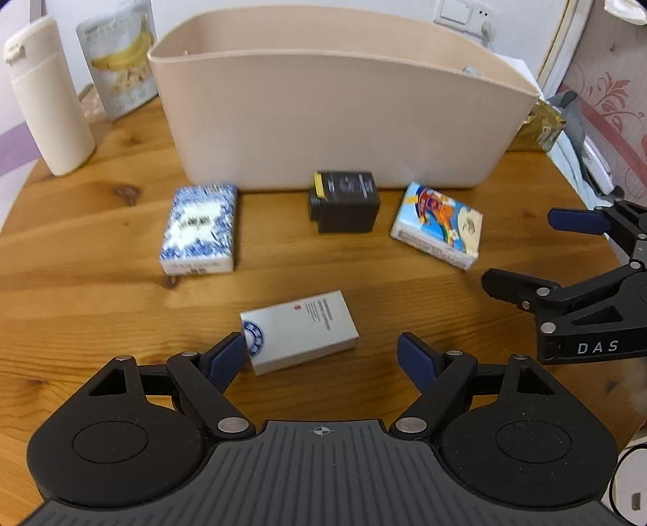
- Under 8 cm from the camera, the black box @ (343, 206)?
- Nope
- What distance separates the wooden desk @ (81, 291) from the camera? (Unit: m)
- About 0.169 m
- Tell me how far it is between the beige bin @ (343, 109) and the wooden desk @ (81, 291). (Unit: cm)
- About 21.9 cm
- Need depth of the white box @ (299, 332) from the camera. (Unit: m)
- About 0.157 m
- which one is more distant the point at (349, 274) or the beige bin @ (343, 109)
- The point at (349, 274)
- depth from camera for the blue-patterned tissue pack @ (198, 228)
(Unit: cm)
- About 17.9 cm
